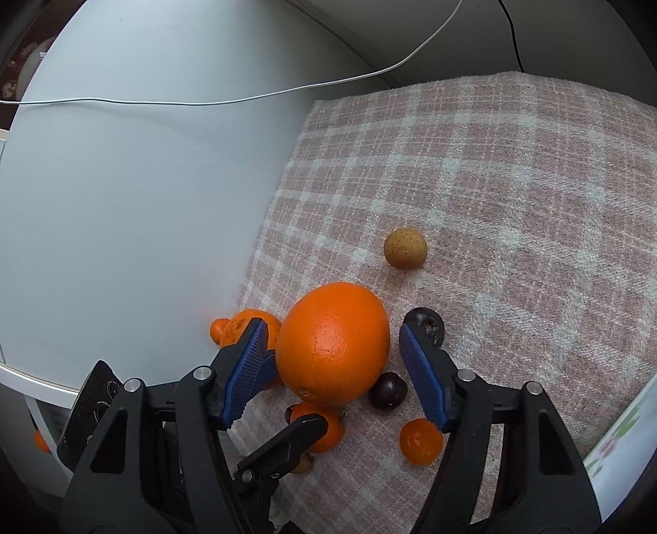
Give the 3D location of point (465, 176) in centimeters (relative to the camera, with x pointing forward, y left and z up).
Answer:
(13.3, -8.2, 5.1)

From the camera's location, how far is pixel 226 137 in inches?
9.84

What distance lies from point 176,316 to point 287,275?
16.4 cm

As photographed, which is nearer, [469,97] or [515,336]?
[515,336]

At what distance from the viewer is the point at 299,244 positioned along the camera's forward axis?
24.0cm

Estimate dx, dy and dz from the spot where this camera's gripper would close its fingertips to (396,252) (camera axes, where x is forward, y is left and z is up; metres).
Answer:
(0.011, -0.036, 0.041)

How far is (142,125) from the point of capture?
185mm

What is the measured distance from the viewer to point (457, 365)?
11.5cm

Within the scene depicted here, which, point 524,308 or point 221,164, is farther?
point 221,164

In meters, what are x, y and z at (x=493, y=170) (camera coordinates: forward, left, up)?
(0.119, -0.095, 0.052)

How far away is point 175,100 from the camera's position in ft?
0.65

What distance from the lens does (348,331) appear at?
0.373ft

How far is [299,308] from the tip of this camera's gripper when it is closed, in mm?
20

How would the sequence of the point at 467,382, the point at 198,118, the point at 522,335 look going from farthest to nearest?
the point at 198,118 → the point at 522,335 → the point at 467,382

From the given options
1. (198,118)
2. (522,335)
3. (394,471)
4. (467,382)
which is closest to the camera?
(467,382)

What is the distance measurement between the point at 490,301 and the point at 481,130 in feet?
0.35

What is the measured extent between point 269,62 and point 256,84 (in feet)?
0.13

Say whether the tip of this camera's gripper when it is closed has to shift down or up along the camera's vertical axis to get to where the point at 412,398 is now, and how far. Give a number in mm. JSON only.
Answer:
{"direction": "down", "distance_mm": 47}

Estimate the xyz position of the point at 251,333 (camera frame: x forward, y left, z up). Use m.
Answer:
(0.103, 0.034, -0.032)

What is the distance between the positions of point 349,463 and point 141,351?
0.28 m

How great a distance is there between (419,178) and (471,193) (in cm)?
4.1

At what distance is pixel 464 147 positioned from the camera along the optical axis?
13.6 centimetres

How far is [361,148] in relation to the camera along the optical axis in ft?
0.68

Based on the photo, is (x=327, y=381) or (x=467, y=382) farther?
(x=327, y=381)

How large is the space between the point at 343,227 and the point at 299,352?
117mm

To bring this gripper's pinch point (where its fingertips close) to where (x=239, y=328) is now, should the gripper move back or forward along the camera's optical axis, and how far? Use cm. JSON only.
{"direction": "forward", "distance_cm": 6.4}

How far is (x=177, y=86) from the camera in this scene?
19.1 cm
